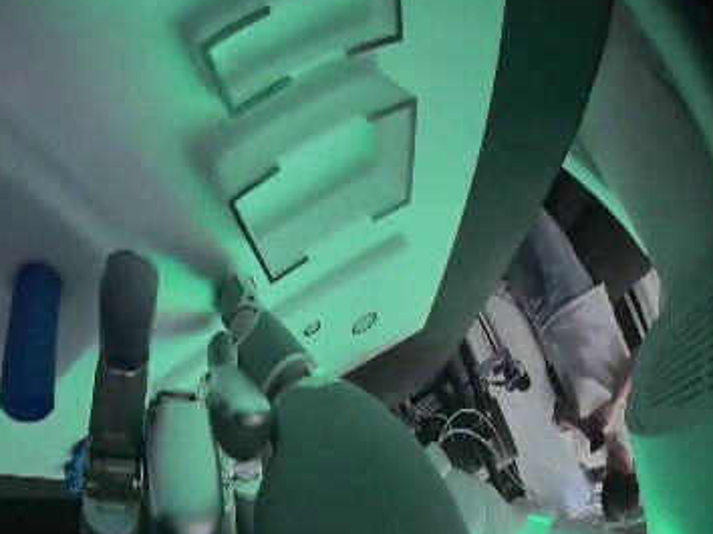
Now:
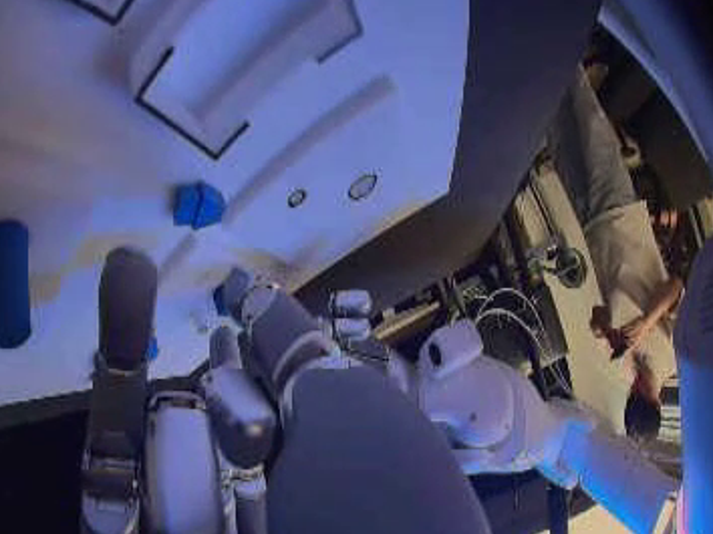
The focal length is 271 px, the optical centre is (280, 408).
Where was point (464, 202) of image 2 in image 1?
[432, 335]
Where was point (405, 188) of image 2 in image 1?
[394, 325]
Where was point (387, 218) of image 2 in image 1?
[373, 350]
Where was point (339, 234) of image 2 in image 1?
[333, 363]
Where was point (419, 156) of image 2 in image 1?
[411, 298]
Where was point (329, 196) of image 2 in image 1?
[337, 329]
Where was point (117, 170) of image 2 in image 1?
[176, 258]
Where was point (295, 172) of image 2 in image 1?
[319, 304]
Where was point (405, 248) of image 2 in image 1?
[379, 377]
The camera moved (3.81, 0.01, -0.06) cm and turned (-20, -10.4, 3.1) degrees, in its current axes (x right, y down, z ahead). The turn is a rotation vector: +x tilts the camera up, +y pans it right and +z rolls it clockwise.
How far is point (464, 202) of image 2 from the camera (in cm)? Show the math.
Match in image 1: (432, 335)
Lens distortion: too large to triangulate
Estimated depth ≈ 23.9 cm
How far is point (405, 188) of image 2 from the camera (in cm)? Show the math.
Match in image 1: (394, 325)
Lens distortion: too large to triangulate
Estimated depth ≈ 17.9 cm
